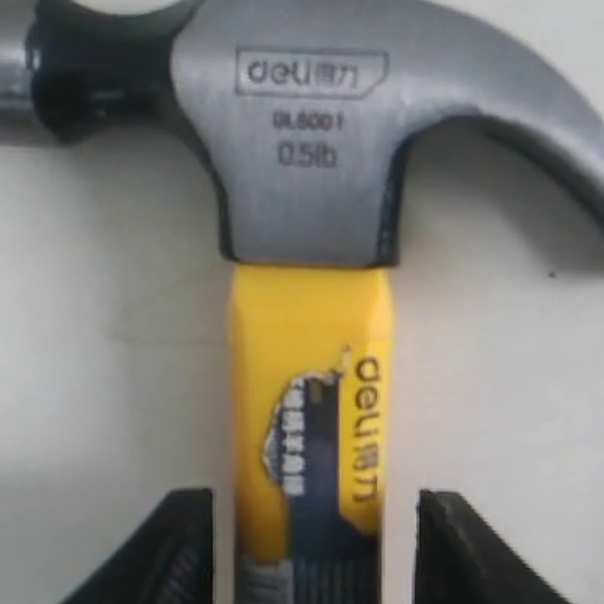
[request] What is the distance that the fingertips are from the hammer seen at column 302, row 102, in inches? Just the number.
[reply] 2.6
